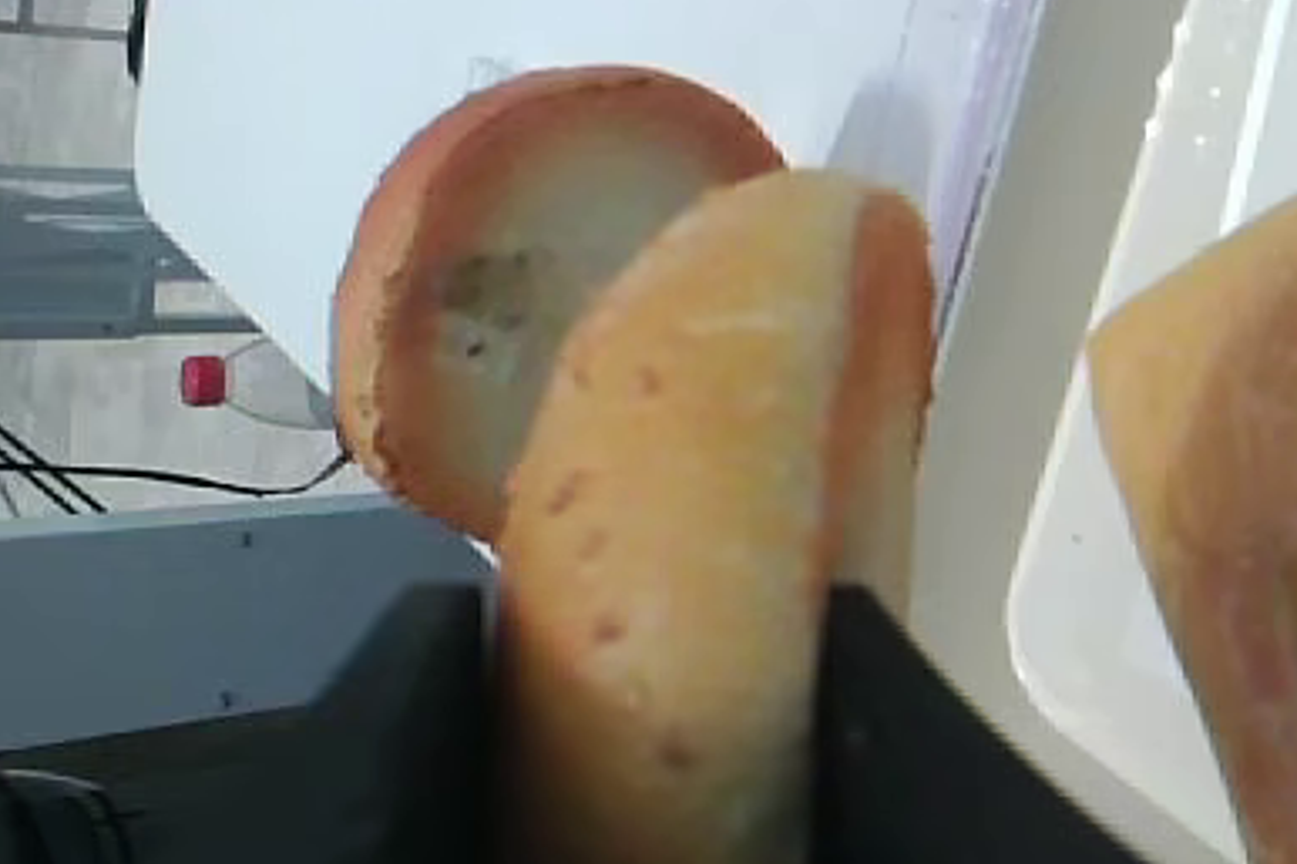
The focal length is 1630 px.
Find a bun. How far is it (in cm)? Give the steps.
Pixel: (535, 189)
Edges: (359, 457), (656, 76)
Size in the image = sqrt((656 - 359)^2 + (457 - 76)^2) = 483 px
Real size: about 8.6 cm
Depth = focal length * real size / size in the image = 1630 * 8.6 / 483 = 29.0 cm
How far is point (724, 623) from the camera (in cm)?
10.2
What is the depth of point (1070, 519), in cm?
28.8
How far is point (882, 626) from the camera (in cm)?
10.9
